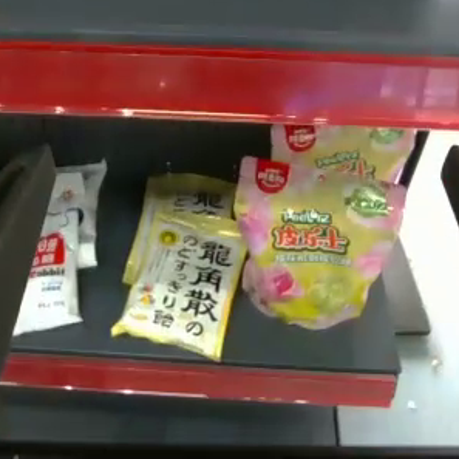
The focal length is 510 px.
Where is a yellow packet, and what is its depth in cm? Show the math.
Location: (180, 302)
Opposite edges: (141, 269), (234, 293)
Span in pixels = √((234 − 141)² + (293 − 269)²) = 96 px
Physical span ≈ 12.0 cm
Depth = focal length × physical span / span in pixels = 510 × 12.0 / 96 = 63.8 cm
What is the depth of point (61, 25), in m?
0.285
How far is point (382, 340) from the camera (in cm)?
60.8
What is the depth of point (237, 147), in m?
0.746
